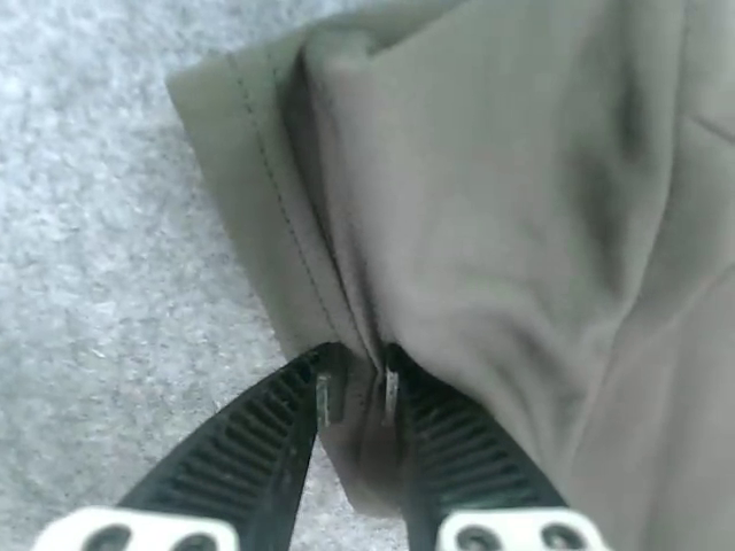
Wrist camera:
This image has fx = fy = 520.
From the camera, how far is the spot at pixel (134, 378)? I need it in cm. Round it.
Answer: 12 centimeters.
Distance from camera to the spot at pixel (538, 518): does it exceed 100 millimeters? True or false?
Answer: False.
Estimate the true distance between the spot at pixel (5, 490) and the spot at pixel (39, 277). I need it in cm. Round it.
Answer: 7 centimeters.
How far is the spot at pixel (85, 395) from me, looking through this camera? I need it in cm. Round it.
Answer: 12 centimeters.
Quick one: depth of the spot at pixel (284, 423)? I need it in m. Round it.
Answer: 0.10 meters.
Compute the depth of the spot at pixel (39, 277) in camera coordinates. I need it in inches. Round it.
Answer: 4 inches.
